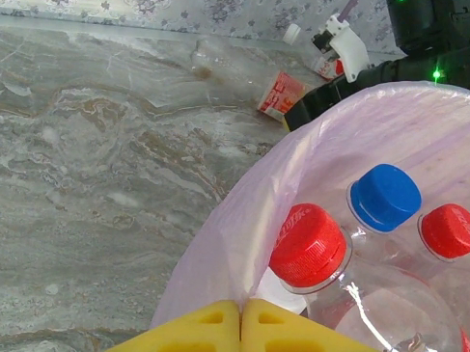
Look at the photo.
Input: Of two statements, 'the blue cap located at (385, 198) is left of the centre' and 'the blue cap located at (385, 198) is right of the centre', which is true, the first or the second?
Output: The second.
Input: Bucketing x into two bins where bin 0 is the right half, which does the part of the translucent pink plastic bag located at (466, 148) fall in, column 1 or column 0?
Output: Column 0.
